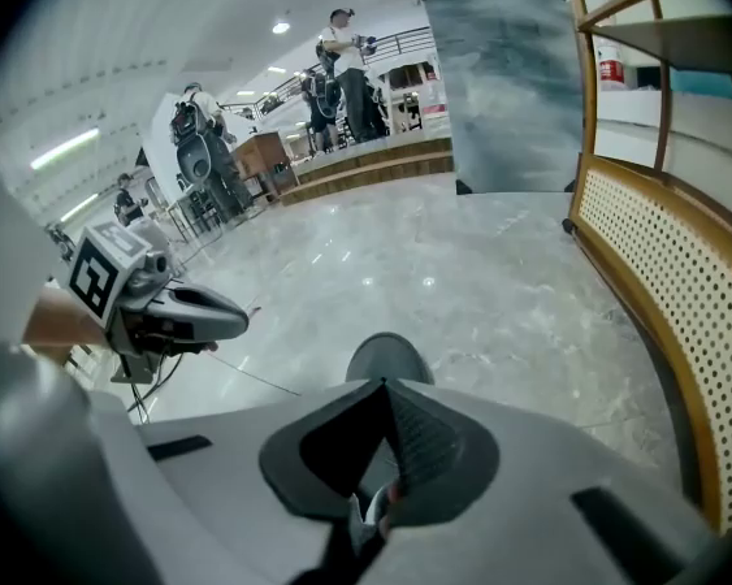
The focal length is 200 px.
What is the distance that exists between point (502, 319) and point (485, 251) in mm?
189

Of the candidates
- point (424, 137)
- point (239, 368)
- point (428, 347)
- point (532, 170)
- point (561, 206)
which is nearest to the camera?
point (428, 347)

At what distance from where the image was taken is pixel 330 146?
10.689 ft

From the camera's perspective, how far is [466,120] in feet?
1.55

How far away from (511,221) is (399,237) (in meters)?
0.32

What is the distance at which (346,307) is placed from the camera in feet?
1.24

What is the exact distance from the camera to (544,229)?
36.2cm

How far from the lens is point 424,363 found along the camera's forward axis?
245mm

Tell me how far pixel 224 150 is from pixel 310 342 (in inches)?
85.15

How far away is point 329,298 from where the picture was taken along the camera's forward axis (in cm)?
41.4

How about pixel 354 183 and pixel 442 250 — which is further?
pixel 354 183

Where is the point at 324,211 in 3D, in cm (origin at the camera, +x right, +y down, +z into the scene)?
(-23.4, -44.3, 101.4)

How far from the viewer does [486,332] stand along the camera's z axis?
24.5 cm

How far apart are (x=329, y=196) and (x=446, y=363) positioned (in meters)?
1.37

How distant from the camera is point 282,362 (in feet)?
1.05

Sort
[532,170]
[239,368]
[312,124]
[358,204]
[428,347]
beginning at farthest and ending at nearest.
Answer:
[312,124]
[358,204]
[532,170]
[239,368]
[428,347]

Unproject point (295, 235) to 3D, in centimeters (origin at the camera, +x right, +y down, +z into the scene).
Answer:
(-31.5, -24.8, 82.7)

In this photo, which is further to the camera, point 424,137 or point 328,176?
point 328,176

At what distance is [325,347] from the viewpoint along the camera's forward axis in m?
0.32

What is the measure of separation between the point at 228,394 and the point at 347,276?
34.2cm

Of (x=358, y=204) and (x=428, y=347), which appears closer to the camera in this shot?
(x=428, y=347)

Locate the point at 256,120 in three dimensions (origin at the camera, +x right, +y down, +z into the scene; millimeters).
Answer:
(-3641, -5372, 4516)

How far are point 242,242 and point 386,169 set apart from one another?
41.08 inches
